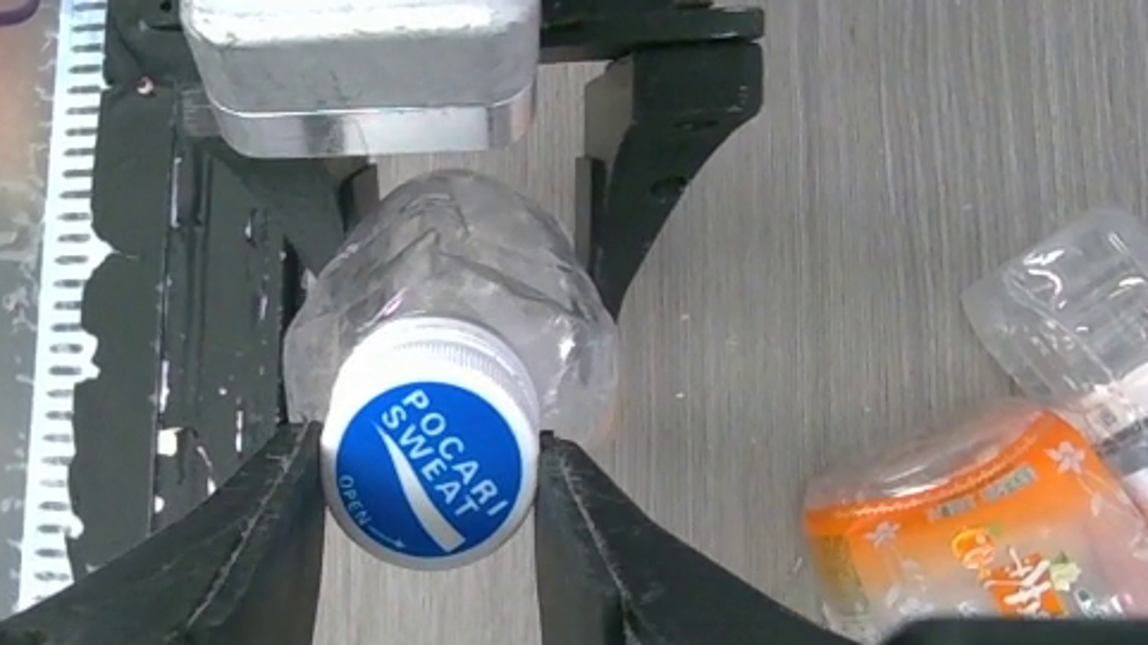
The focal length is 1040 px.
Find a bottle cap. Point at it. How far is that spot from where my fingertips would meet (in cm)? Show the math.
Where the fingertips would meet: at (425, 455), depth ≈ 14.9 cm
Bottle cap: at (430, 428), depth ≈ 13.5 cm
Ahead = object depth - fingertip depth = 13.5 - 14.9 = -1.4 cm
Right of the fingertips ≈ 0.1 cm
Down from the fingertips ≈ -0.5 cm
Total distance = √(ahead² + right² + down²) = √((-1.4)² + 0.1² + (-0.5)²) = 1.5 cm
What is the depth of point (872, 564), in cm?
37.2
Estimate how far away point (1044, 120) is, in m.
0.439
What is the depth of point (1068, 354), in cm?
37.3
